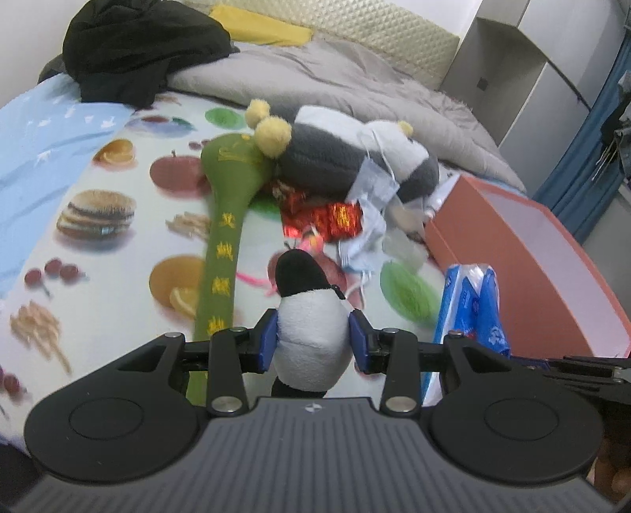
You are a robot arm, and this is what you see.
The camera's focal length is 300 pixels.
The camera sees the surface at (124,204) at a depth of 28.3 centimeters.
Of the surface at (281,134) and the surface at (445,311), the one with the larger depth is the surface at (281,134).
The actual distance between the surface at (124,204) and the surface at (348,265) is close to 26.7 centimeters.
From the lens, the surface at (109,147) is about 34.2 centimeters away.
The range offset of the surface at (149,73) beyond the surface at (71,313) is 26.0 centimeters.
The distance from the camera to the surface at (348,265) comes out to 32.7 centimeters.
